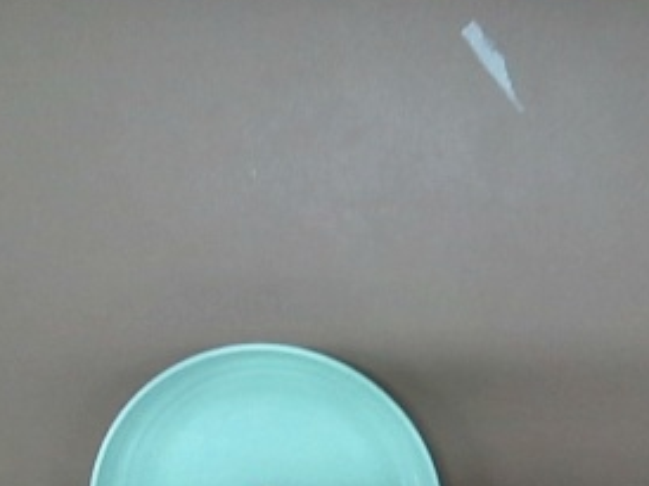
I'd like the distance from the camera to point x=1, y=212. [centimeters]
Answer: Roughly 53.4 centimeters from the viewpoint.
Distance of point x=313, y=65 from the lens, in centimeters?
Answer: Approximately 51.6 centimeters.
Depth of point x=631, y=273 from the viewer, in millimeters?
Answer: Approximately 499 millimeters.
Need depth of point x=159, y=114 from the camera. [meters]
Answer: Close to 0.525 meters.
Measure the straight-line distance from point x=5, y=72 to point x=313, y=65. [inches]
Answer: They're about 6.8 inches apart.
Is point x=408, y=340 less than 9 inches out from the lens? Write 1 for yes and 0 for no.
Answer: 0
